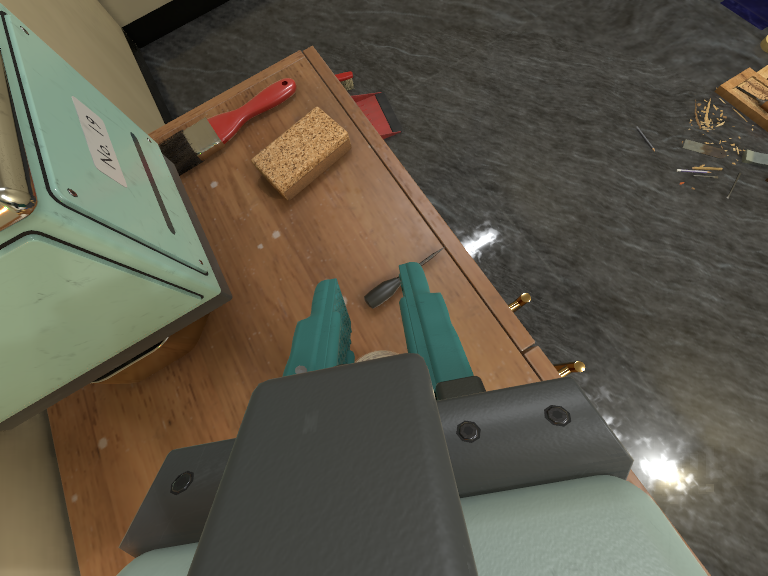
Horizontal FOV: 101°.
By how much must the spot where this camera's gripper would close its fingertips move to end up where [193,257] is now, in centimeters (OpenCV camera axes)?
(-15.4, -2.9, 10.8)

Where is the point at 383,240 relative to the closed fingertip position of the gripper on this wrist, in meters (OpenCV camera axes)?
(0.005, -0.059, 0.213)

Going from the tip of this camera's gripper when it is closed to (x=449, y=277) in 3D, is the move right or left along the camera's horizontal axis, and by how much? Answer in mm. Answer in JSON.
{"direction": "right", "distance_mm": 77}

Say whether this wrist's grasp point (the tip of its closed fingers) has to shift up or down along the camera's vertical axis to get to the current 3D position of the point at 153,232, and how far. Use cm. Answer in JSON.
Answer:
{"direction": "up", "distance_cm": 4.3}

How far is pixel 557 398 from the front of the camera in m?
0.066

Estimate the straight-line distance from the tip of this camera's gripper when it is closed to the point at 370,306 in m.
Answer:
0.180

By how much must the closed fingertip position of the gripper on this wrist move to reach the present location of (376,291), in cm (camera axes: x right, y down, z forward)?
(-0.3, 0.0, 17.8)

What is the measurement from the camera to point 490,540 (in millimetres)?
48

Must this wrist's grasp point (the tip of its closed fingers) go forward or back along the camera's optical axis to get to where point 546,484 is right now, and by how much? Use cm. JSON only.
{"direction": "back", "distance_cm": 10.3}

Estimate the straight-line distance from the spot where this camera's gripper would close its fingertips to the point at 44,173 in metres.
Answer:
0.184

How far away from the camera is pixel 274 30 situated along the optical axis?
1.657 metres

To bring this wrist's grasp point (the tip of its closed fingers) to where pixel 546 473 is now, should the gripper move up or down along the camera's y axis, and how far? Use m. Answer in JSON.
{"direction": "down", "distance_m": 0.029}

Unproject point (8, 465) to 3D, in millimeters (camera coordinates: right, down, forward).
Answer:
(-368, 174, 312)

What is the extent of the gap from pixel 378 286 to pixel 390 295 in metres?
0.016

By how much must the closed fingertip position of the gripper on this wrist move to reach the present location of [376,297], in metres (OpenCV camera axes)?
(-0.003, 0.007, 0.176)

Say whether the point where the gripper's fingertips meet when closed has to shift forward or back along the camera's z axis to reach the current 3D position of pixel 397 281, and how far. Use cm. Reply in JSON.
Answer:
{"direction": "forward", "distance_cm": 18.2}

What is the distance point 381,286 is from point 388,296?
13mm

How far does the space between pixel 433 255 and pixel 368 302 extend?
0.088 meters

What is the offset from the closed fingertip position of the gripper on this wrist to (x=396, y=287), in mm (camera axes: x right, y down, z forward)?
(19, -4, 182)

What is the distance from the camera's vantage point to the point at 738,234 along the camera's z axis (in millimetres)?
1100
